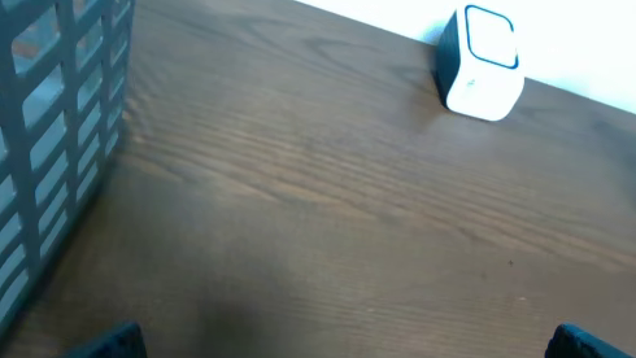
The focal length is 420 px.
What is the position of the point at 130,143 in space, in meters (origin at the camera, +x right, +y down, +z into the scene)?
(-0.143, -0.027, 0.333)

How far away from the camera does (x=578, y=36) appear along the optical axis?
59.1 cm

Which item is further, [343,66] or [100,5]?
[343,66]

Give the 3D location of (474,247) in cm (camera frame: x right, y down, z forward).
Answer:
(14.1, 6.1, 36.8)

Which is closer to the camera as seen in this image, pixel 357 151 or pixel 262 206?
pixel 262 206

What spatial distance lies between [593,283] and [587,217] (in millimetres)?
96

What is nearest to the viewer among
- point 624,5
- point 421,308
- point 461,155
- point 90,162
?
point 90,162

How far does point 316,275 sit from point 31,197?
18.3 cm

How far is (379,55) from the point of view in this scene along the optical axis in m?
0.54

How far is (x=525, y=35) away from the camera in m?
0.59

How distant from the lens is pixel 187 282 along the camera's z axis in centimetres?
27.2

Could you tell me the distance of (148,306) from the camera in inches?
10.07

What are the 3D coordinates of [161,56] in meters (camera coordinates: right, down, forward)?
(-0.146, -0.115, 0.410)

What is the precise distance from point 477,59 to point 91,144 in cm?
40.1

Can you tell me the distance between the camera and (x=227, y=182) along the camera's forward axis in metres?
0.34

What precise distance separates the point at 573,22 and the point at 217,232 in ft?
1.88

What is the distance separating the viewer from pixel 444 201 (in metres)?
0.40

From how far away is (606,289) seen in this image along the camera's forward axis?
382mm

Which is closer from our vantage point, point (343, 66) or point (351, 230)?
point (351, 230)

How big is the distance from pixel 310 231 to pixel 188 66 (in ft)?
0.68

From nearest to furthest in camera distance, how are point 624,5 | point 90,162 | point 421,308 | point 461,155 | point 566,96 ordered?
point 90,162
point 421,308
point 461,155
point 624,5
point 566,96

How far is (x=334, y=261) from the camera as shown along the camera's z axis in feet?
1.03

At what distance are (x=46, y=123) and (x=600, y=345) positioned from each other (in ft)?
0.60
